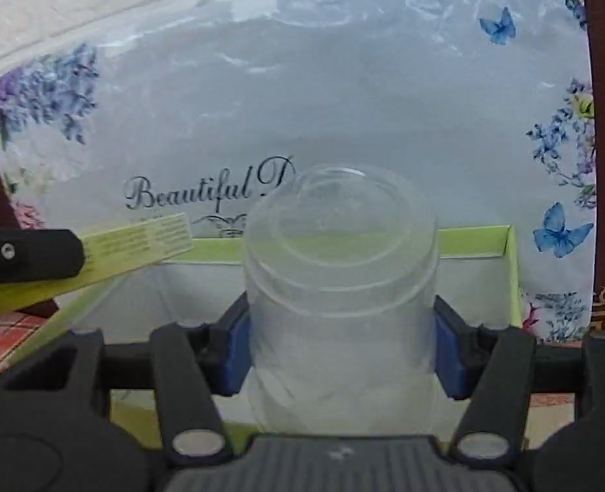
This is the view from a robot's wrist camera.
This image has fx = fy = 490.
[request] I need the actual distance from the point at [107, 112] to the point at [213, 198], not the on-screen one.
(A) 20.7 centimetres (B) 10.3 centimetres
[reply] B
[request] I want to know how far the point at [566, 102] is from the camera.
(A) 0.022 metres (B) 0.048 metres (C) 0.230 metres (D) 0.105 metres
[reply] C
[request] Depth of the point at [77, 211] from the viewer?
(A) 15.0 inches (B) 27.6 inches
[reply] A
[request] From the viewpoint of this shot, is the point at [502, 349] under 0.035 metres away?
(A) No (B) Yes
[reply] A
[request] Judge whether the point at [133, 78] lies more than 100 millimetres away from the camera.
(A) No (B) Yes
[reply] B
